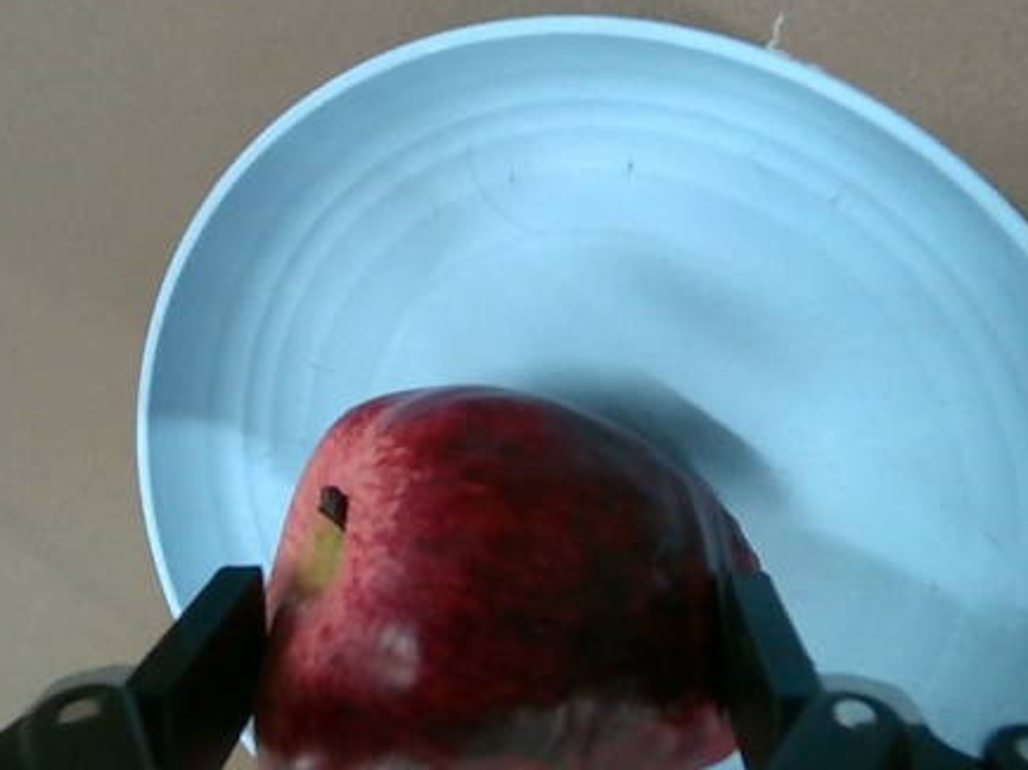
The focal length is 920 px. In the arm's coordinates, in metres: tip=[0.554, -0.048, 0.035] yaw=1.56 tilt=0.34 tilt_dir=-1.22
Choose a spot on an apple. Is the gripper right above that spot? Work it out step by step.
Apple: at (491, 662)
Spot straight below the gripper: (492, 634)
Offset right in the image ≈ 0.013 m
Offset up in the image ≈ 0.017 m, ignoring height (the point only appears below the landing spot because of the viewpoint)
Image right, in the arm's axes = (cos(yaw), sin(yaw)) = (cos(1.56), sin(1.56)) = (0.011, 1.000)
Image up, in the arm's axes = (-sin(yaw), cos(yaw)) = (-1.000, 0.011)
Move = offset right · image right + offset up · image up = 0.013 · (0.011, 1.000) + 0.017 · (-1.000, 0.011) = (-0.017, 0.013) m
Goal = tip + move = (0.554, -0.048) + (-0.017, 0.013) = (0.537, -0.035) m
Length of the move = √((-0.017)² + 0.013²) = 0.021 m
Lined up (within 0.02 m)? 0.021 ≥ 0.02, so no
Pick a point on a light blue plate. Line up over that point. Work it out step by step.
Light blue plate: at (662, 228)
Spot straight below the gripper: (492, 634)
Offset right in the image ≈ 0.024 m
Offset up in the image ≈ 0.069 m
Image right, in the arm's axes = (cos(yaw), sin(yaw)) = (cos(1.56), sin(1.56)) = (0.011, 1.000)
Image up, in the arm's axes = (-sin(yaw), cos(yaw)) = (-1.000, 0.011)
Move = offset right · image right + offset up · image up = 0.024 · (0.011, 1.000) + 0.069 · (-1.000, 0.011) = (-0.069, 0.025) m
Goal = tip + move = (0.554, -0.048) + (-0.069, 0.025) = (0.485, -0.023) m
Length of the move = √((-0.069)² + 0.025²) = 0.073 m
Lined up before the move (within 0.02 m)? 0.073 ≥ 0.02, so no
